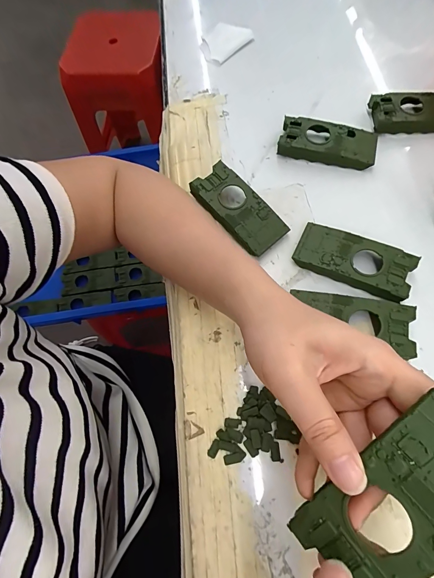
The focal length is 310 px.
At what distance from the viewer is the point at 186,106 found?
0.397m

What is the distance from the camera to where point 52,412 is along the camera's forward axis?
22.9 centimetres

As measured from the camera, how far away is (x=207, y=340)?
0.942 feet

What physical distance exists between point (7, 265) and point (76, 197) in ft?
0.338

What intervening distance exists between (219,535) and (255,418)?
8.8 centimetres

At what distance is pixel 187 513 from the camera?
0.241m

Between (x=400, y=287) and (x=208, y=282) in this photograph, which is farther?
(x=400, y=287)

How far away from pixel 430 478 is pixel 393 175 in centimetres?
30.9

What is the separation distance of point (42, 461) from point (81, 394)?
0.058m

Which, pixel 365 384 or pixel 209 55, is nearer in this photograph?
pixel 365 384

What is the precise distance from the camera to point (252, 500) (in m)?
0.240

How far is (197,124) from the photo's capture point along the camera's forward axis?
1.248 feet

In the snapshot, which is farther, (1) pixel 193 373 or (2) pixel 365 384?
(1) pixel 193 373

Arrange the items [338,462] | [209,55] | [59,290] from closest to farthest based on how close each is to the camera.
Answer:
1. [338,462]
2. [209,55]
3. [59,290]

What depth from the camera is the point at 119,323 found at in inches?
27.71

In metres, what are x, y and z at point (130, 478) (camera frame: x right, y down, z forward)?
(-0.097, 0.213, 0.346)

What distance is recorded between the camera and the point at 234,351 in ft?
0.927

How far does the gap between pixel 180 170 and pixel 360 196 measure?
20.2 centimetres

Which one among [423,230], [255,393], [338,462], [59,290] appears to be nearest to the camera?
[338,462]

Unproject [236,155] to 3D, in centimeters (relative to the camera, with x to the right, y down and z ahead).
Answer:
(2.3, -15.8, 36.6)

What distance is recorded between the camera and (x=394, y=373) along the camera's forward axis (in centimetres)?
15.3

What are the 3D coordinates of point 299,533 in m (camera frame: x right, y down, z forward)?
(0.041, 0.123, 0.155)

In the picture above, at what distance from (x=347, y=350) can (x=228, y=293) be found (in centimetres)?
8.7
